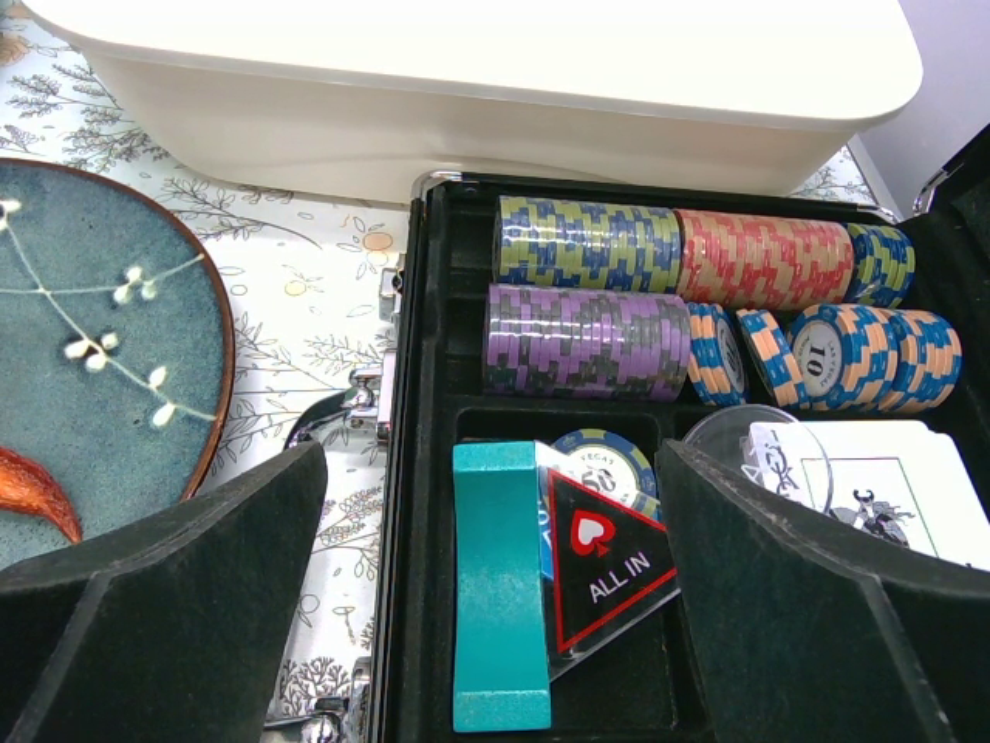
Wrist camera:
Tell me, which is closer to the gripper's fingertips: the teal block seen at (500, 653) or the poker case seen at (641, 689)? Answer in JSON.
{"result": "teal block"}
keeping the gripper still, which horizontal direction in the frame should the blue plate seen at (121, 421) go to line up with it? Answer in JSON.
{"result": "right"}
Picture the gripper moving 0.02 m forward the way it points: would its fingertips end up short of the blue plate seen at (121, 421)? Answer in JSON.
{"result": true}
To reach the poker case seen at (641, 689), which vertical direction in the picture must the blue plate seen at (121, 421) travel? Answer in JSON.
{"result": "down"}
